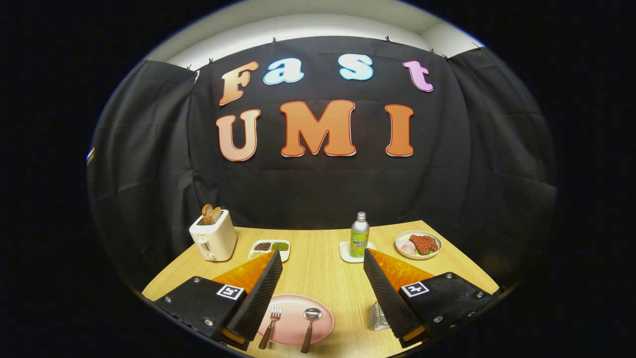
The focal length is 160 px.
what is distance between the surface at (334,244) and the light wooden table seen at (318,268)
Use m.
roughly 0.158 metres
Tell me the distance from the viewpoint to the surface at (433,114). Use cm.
roughly 66.2 centimetres
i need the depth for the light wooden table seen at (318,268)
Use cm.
roughly 47.0 centimetres
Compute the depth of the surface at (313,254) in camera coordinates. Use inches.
roughly 21.7 inches
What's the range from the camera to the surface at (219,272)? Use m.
roughly 0.401 metres
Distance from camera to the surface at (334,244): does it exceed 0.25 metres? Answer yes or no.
yes
